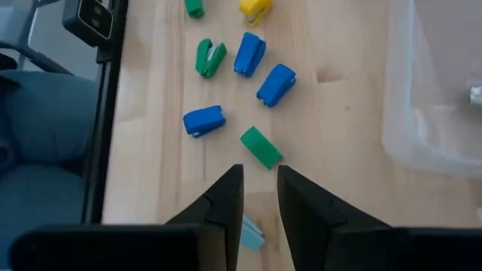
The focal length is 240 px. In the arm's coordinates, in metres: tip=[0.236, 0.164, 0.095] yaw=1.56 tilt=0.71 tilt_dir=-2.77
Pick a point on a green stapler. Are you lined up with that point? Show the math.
Green stapler: at (262, 147)
Where the gripper would land if it went straight down: (292, 192)
Error right in the image ~ -0.022 m
Error up in the image ~ 0.037 m
Image right, in the arm's axes = (cos(yaw), sin(yaw)) = (cos(1.56), sin(1.56)) = (0.011, 1.000)
Image up, in the arm's axes = (-sin(yaw), cos(yaw)) = (-1.000, 0.011)
Move = error right * image right + error up * image up = -0.022 * (0.011, 1.000) + 0.037 * (-1.000, 0.011) = (-0.037, -0.022) m
New position = tip + move = (0.236, 0.164) + (-0.037, -0.022) = (0.199, 0.142) m
Distance to move = sqrt((-0.037)**2 + (-0.022)**2) = 0.043 m
Lined up (within 0.02 m)? 0.043 >= 0.02, so no
